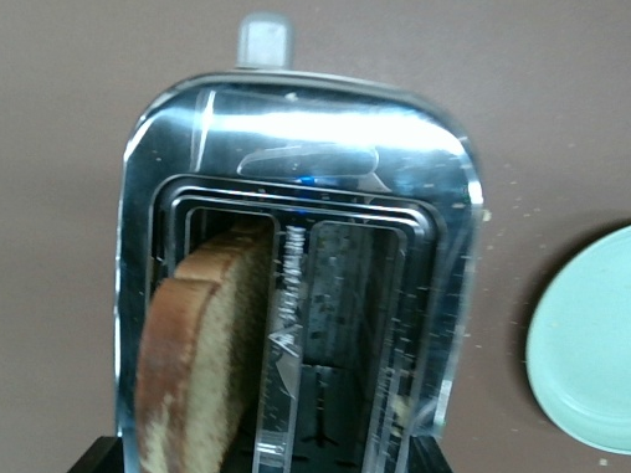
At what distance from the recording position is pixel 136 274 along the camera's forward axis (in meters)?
0.20

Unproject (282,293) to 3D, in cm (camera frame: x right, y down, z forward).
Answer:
(-1.4, 2.4, 20.1)

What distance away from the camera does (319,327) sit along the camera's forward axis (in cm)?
23.9

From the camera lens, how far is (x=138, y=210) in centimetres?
19.3

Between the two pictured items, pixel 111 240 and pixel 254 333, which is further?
pixel 111 240

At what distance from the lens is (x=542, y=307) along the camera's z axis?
372 millimetres

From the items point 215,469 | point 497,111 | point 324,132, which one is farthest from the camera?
point 497,111

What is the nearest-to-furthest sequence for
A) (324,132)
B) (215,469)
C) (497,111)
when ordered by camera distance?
1. (324,132)
2. (215,469)
3. (497,111)

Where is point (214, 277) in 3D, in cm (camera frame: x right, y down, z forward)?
(-4.0, 1.6, 18.6)

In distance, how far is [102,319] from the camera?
393mm

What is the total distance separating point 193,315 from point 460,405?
1.052ft

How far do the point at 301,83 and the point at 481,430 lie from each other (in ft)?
1.17

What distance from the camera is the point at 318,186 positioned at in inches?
7.49

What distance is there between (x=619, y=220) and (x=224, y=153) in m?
0.33

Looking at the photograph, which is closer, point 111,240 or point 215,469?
point 215,469

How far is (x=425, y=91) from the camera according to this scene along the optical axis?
1.187 ft

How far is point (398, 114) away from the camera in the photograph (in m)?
0.19

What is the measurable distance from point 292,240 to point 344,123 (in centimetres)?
5.0

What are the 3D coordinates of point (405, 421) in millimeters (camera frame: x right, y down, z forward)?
(41, 84, 215)

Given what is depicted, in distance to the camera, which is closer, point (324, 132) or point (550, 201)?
point (324, 132)

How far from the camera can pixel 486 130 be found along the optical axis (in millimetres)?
368

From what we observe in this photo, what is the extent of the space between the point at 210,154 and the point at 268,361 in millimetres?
92

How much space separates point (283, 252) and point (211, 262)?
0.03 metres
